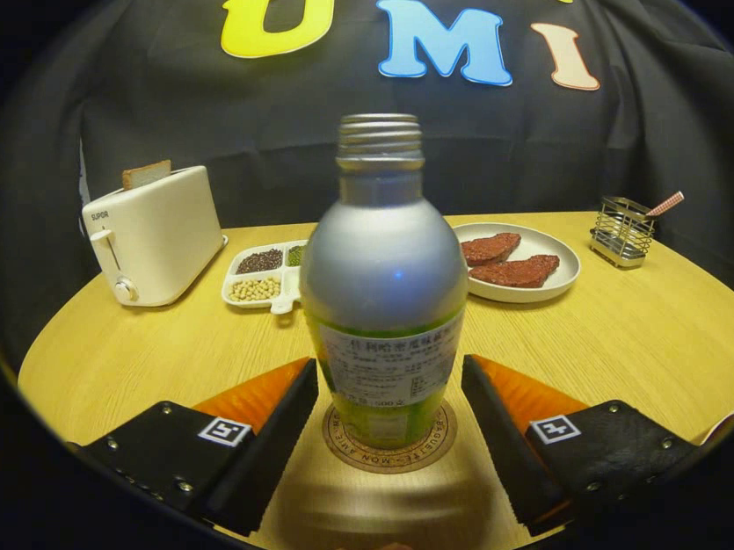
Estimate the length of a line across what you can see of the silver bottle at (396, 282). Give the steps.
Actual size ≈ 5.2 cm
Opposite edges: (300, 282), (467, 282)
Size in pixels = 467 − 300 = 167 px
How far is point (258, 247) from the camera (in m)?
0.40
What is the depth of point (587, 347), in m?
0.20
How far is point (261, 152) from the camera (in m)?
0.52
